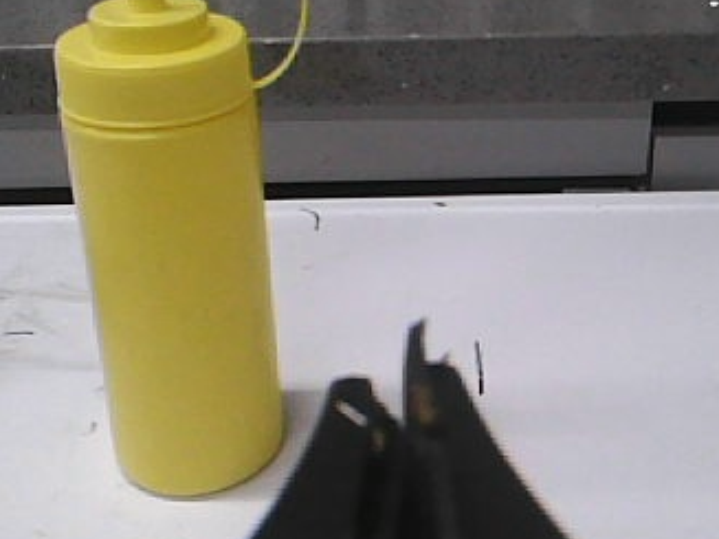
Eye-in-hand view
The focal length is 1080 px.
1. Depth reading at the spot at pixel x=627, y=172? Use a full sentence.
From the lens, the spot at pixel x=627, y=172 is about 23.6 inches away.
2. Depth reading at the spot at pixel x=563, y=27? Use a full sentence.
From the lens, the spot at pixel x=563, y=27 is about 22.0 inches away.
3. Depth reading at the spot at pixel x=42, y=93? Use a full sentence.
From the lens, the spot at pixel x=42, y=93 is about 22.7 inches away.
4. Depth reading at the spot at pixel x=660, y=403? Use a full sentence.
From the lens, the spot at pixel x=660, y=403 is about 17.1 inches away.
5. Depth reading at the spot at pixel x=150, y=465? Use a full sentence.
From the lens, the spot at pixel x=150, y=465 is about 15.5 inches away.
